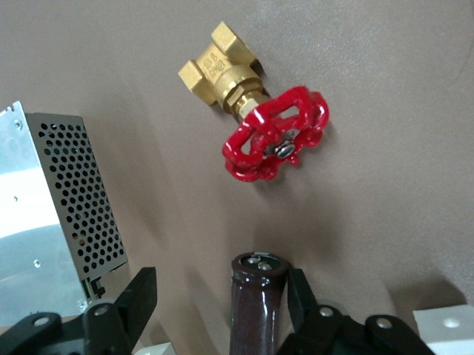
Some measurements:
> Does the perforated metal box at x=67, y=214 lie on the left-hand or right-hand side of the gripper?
left
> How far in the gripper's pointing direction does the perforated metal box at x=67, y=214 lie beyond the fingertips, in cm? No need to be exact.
1 centimeter
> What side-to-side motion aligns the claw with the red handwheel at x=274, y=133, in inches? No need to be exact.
1 inch to the right
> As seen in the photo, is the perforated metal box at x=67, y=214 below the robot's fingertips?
no
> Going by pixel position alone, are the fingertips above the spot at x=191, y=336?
yes
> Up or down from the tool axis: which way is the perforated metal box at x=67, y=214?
up
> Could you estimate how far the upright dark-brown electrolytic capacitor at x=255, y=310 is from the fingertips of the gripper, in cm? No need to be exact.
3 centimeters
